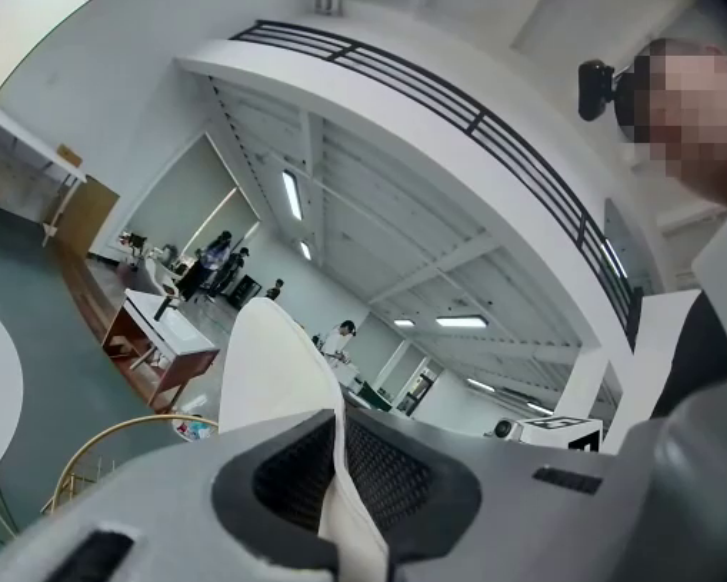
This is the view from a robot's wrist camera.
Question: Who's farther from the camera here, the spot at pixel 443,270 or the spot at pixel 517,160?
Answer: spot at pixel 443,270

Question: Checking: how far is the spot at pixel 470,246 from my camera right now, in m? Round it. Leave out the unit.
Answer: 2.0

Question: Answer this for the image: the spot at pixel 394,444 closer to the camera than the spot at pixel 526,268? Answer yes or no.
Answer: yes

